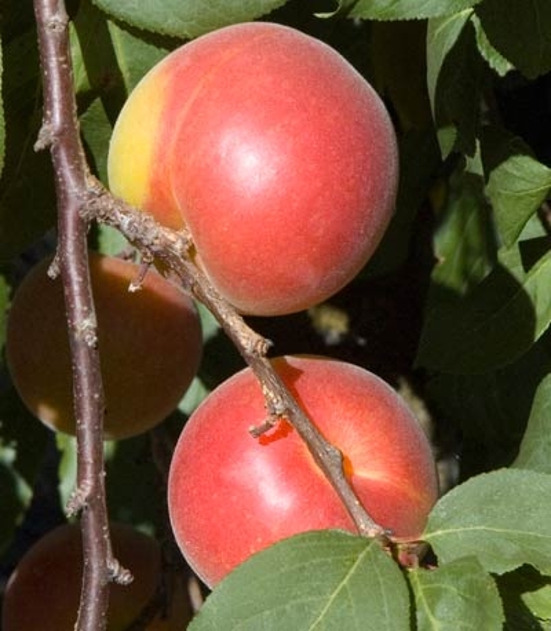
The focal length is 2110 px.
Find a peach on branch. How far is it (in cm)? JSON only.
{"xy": [261, 163], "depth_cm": 44.1}
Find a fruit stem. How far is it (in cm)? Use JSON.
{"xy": [236, 332], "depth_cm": 43.9}
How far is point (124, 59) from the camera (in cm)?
52.7
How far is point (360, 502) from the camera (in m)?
0.443
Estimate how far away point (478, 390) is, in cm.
60.0
